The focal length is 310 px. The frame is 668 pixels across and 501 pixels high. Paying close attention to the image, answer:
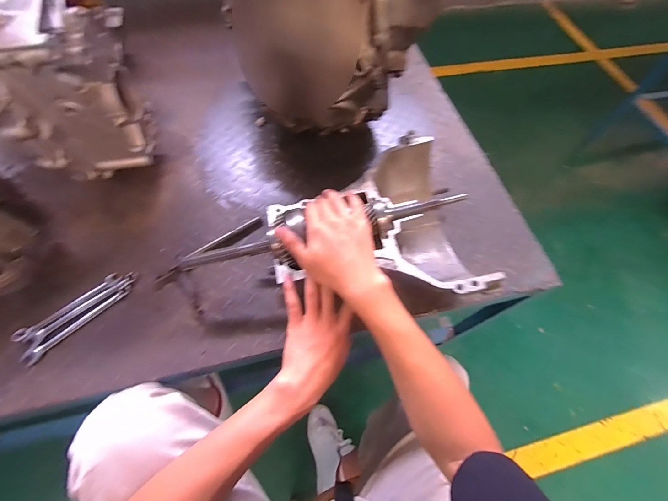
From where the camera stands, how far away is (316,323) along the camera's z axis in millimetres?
413

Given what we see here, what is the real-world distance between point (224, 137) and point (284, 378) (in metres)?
0.553

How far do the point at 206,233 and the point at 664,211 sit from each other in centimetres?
200.7

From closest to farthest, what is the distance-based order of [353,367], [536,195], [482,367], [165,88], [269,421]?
[269,421], [165,88], [353,367], [482,367], [536,195]

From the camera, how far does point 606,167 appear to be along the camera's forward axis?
1.652m

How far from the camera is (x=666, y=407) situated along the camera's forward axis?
104.8 centimetres

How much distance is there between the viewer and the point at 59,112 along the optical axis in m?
0.444

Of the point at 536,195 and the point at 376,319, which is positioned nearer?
the point at 376,319

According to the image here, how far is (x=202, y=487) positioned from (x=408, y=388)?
0.242m

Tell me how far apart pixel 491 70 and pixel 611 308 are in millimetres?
1591

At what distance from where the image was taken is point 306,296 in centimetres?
41.7

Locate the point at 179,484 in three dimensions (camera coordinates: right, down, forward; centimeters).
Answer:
(-15.7, 23.8, 31.6)

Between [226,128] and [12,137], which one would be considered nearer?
[12,137]

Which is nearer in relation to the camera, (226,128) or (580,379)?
(226,128)

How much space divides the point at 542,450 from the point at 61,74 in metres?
1.479

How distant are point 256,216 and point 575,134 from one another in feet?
6.402

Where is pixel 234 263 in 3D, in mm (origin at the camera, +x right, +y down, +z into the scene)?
(-179, 24, 560)

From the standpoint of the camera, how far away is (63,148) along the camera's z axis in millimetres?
483

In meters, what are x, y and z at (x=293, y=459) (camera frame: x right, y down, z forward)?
(-0.122, 0.631, 0.937)

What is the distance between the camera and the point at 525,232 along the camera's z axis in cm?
59.0

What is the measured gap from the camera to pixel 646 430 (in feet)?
3.311

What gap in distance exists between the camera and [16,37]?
37.0 cm

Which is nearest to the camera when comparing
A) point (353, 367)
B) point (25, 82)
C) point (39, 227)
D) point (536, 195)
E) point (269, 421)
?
point (269, 421)
